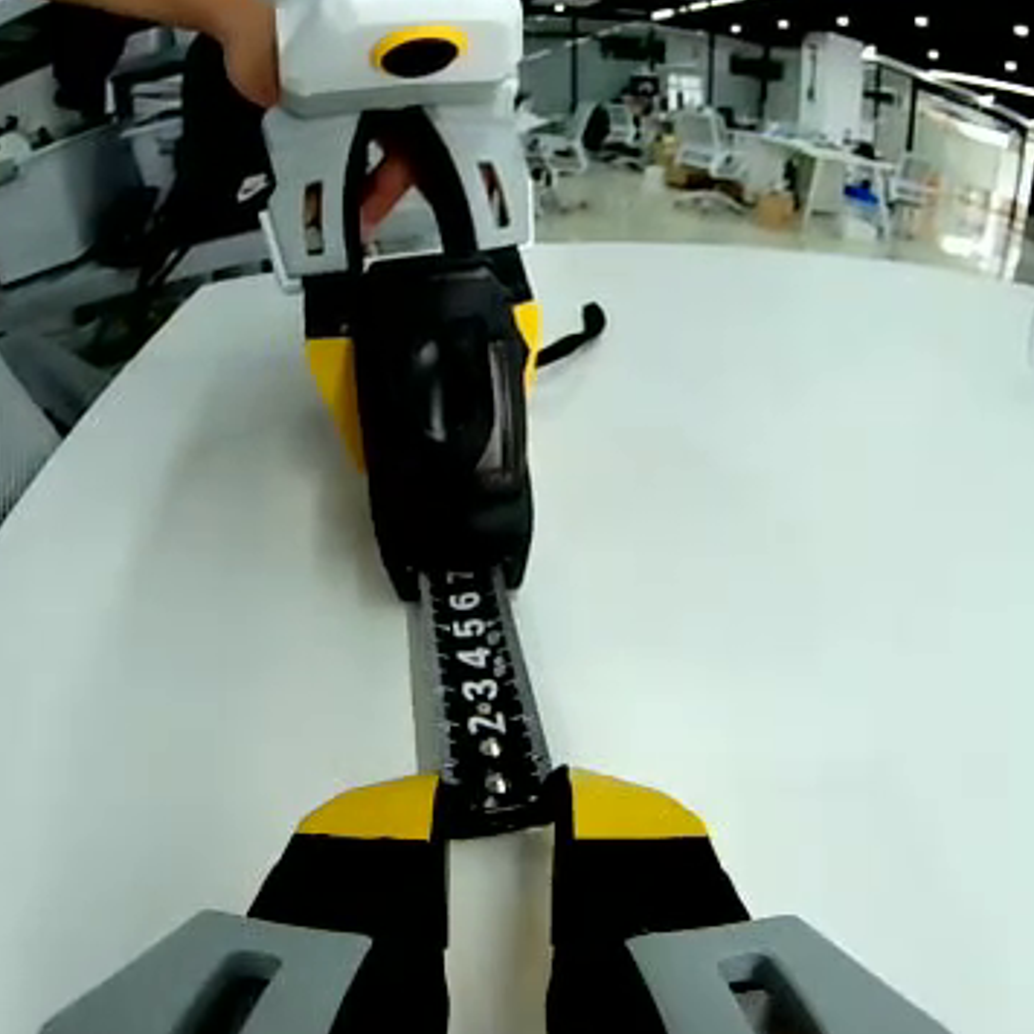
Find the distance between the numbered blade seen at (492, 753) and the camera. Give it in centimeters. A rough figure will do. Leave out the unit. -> 12
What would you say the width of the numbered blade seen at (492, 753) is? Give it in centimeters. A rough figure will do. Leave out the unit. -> 2
